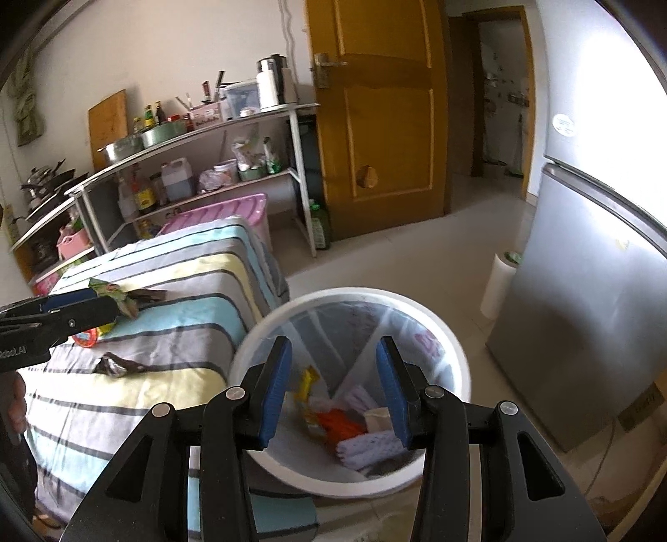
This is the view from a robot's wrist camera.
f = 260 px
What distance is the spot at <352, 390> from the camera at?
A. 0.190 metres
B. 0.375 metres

B. 0.375 metres

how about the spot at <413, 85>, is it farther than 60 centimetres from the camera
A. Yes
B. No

A. Yes

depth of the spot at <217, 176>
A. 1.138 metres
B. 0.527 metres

A. 1.138 metres

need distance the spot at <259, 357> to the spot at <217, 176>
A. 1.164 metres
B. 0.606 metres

A. 1.164 metres

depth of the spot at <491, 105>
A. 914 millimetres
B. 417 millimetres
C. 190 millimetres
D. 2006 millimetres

D. 2006 millimetres

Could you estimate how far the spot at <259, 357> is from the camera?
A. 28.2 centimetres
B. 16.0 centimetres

A. 28.2 centimetres

